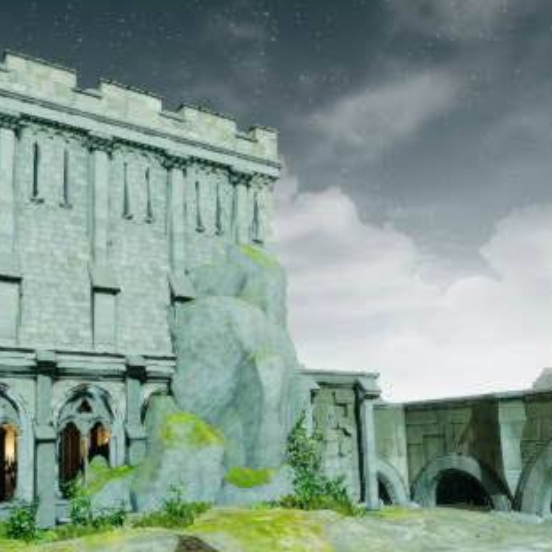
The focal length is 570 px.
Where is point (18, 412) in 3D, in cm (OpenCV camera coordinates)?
(-853, 447, 1735)

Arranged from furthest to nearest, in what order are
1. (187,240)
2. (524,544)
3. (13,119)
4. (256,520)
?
(187,240) > (13,119) > (524,544) > (256,520)

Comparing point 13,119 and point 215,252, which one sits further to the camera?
point 215,252

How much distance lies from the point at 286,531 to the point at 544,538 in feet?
29.0

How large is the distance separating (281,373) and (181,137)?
10596mm

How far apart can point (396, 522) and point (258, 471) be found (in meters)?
4.91

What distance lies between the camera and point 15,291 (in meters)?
17.9

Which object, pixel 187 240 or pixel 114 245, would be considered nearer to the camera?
pixel 114 245

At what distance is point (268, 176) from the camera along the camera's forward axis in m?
26.6

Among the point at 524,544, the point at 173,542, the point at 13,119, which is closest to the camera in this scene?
the point at 173,542

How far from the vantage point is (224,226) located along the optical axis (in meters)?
24.7

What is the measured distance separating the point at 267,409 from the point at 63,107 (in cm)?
1322

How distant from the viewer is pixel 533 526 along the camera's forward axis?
20.6 meters

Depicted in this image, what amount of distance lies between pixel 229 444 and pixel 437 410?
11.0 meters

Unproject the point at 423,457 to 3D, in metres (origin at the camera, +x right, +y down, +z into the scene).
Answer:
(6.70, 8.47, 26.37)

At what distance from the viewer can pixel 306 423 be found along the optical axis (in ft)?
70.0

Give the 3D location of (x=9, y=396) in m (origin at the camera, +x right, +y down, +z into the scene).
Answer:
(-8.73, 3.90, 17.22)

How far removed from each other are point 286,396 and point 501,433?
29.5 ft

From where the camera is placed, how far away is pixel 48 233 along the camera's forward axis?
1985 cm

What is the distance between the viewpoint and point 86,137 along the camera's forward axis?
21.8 metres

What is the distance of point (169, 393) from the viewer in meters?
20.7

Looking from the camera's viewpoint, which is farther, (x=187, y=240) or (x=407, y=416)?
(x=407, y=416)

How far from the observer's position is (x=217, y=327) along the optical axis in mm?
20791
